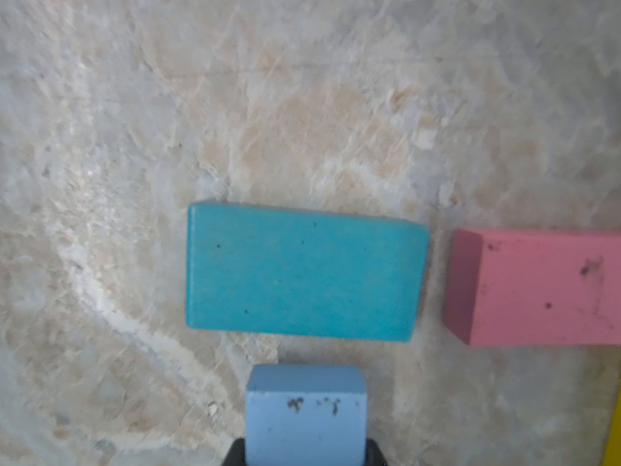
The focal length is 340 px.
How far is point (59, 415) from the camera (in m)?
0.104
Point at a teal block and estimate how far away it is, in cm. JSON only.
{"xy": [306, 272], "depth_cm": 8.6}
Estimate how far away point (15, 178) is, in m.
0.089
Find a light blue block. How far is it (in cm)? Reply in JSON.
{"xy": [306, 409], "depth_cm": 8.0}
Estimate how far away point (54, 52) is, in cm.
8.3
